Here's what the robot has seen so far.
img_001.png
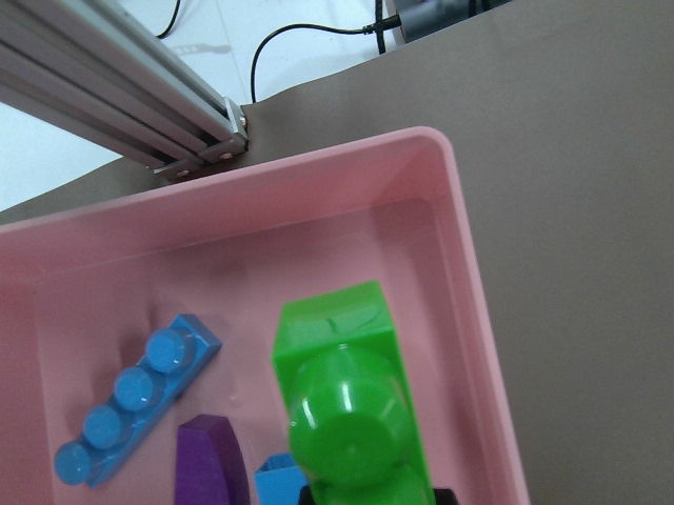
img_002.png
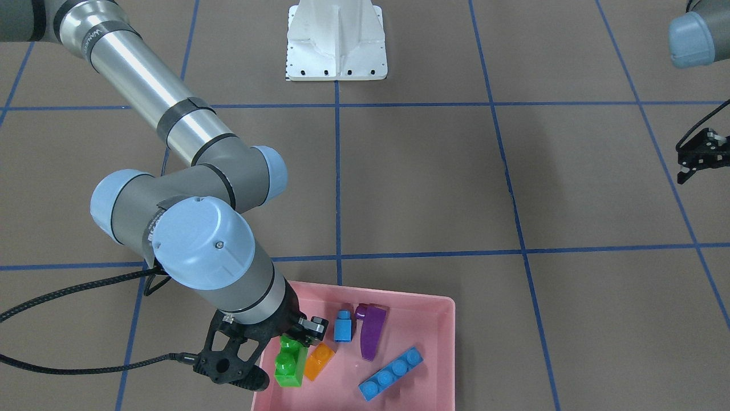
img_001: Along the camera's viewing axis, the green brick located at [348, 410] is 0.109 m out.
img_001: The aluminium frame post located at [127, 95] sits 0.235 m from the camera.
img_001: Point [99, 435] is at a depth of 0.296 m.
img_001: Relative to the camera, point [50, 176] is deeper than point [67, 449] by 0.208 m.
